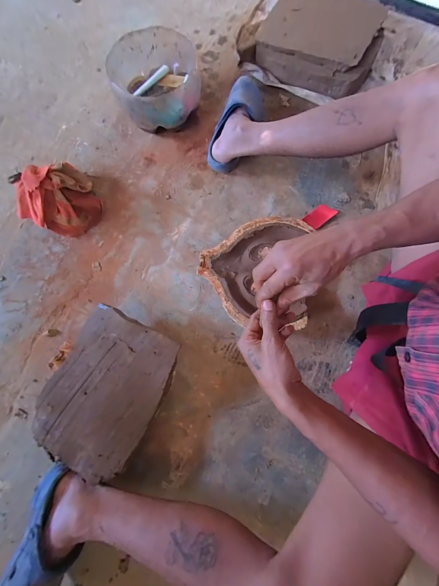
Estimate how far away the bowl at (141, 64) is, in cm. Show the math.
Edges: (153, 26), (153, 132)
Actual size: about 30.3 cm
Apparent size = 132 - 26 = 106 px
Focal length: about 240 px
Depth = focal length * actual size / apparent size = 240 * 30.3 / 106 = 68.6 cm
